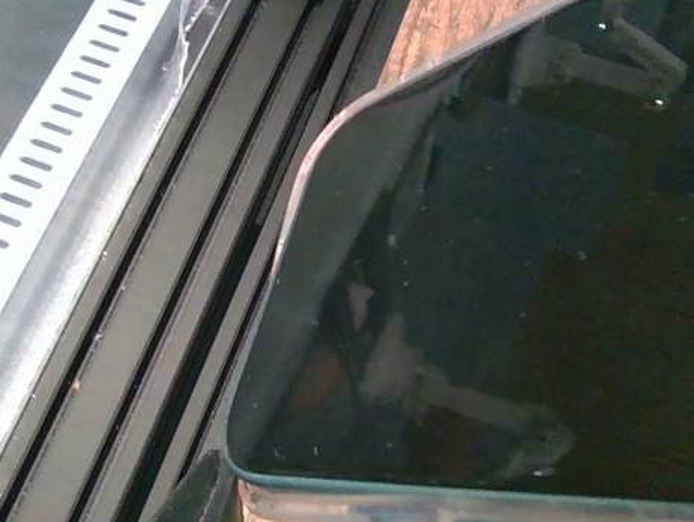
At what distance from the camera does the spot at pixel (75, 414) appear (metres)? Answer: 0.257
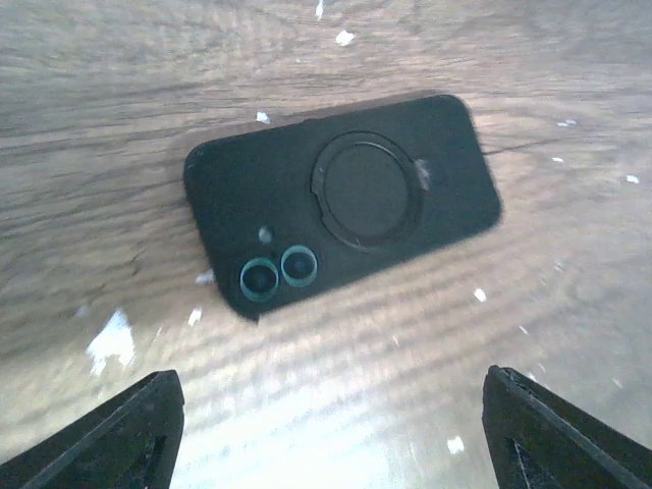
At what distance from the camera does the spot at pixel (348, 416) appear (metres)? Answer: 0.183
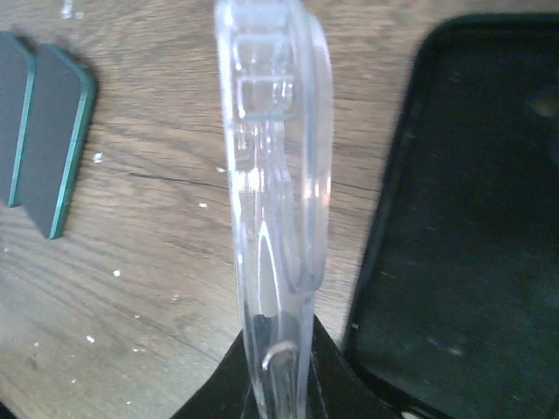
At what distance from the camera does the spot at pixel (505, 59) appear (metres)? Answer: 0.111
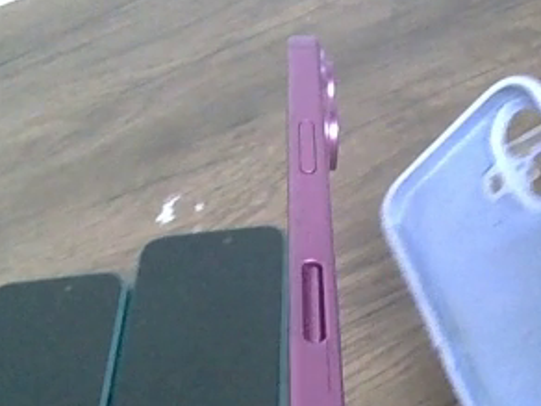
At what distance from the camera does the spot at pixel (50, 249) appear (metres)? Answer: 0.374
